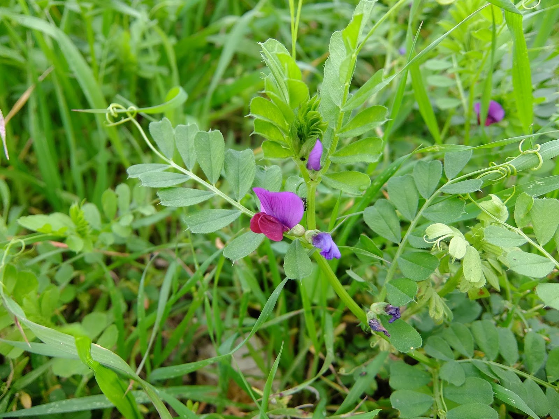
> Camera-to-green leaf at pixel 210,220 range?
21.7 cm
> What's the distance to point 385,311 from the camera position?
21.1 cm
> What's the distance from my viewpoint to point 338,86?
19.8 cm
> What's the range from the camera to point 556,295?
19.1 cm
